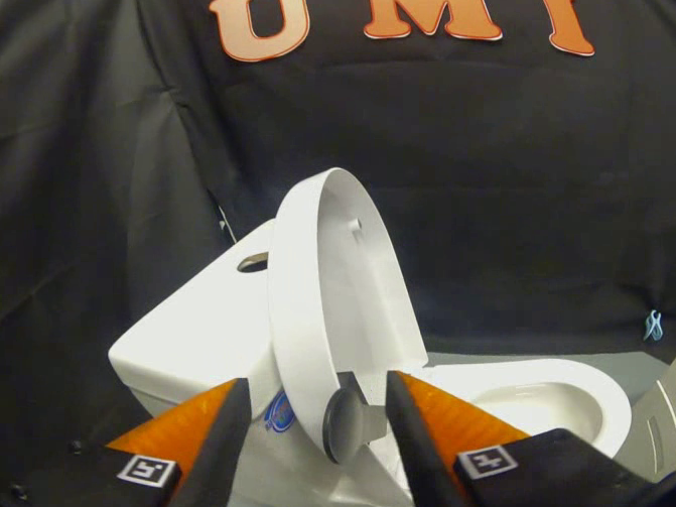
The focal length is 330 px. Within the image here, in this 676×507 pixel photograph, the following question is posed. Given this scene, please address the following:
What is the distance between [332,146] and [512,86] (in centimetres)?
66.3

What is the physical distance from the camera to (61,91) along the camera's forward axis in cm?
65.2

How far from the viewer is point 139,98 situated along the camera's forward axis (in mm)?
944

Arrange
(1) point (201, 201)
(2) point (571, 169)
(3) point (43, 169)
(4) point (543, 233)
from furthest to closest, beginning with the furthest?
(1) point (201, 201), (4) point (543, 233), (2) point (571, 169), (3) point (43, 169)

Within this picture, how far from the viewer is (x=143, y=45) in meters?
0.905

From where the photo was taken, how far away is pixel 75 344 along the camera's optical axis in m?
0.730

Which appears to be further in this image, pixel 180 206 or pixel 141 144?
pixel 180 206

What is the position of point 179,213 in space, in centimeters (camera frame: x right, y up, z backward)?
(-59.0, 17.4, -112.8)

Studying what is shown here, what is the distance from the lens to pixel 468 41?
0.767 metres

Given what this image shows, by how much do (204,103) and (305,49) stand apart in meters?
0.495

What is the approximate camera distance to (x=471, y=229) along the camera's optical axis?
3.593ft

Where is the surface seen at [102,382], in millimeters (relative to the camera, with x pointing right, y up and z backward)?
(-743, -480, -778)

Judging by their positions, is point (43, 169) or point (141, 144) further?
point (141, 144)

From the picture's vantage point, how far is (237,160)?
1.244m

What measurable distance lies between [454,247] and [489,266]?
163mm

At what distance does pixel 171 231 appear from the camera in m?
1.098

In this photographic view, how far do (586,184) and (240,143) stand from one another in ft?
4.269
